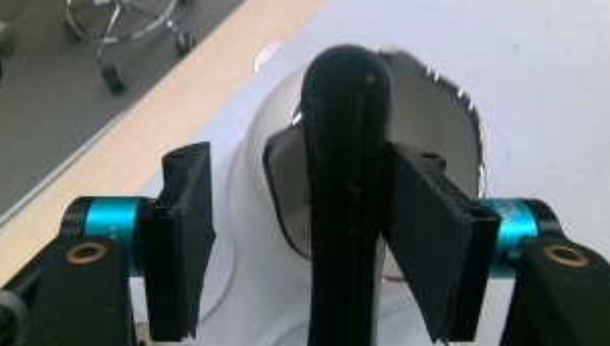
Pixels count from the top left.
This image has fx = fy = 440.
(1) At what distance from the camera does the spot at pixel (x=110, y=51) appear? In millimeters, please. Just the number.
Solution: 1185
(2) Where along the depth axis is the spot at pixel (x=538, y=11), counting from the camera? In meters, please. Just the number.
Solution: 0.385
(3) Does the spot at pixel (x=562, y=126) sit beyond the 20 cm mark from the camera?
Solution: yes
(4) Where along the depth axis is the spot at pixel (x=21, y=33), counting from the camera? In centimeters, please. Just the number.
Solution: 124.3
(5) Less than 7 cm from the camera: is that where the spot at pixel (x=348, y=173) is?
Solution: no
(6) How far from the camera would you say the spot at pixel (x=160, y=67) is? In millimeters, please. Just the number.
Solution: 1156
